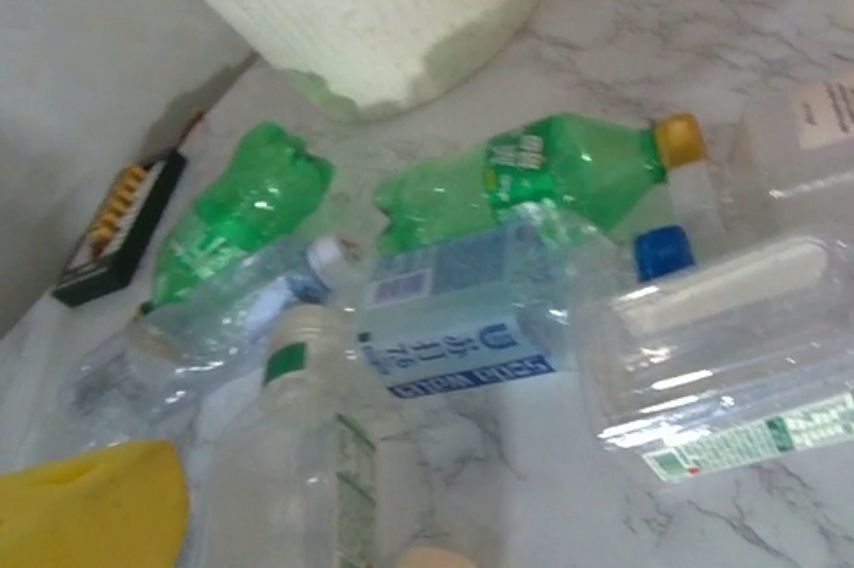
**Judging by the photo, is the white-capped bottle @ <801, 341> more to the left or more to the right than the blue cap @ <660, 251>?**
right

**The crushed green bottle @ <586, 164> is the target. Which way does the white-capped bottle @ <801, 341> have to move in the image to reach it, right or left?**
left

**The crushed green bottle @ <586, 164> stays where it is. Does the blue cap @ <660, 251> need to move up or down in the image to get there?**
up

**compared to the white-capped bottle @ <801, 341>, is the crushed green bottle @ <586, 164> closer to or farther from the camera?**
farther

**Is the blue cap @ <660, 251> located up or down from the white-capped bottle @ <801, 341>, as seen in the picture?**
up

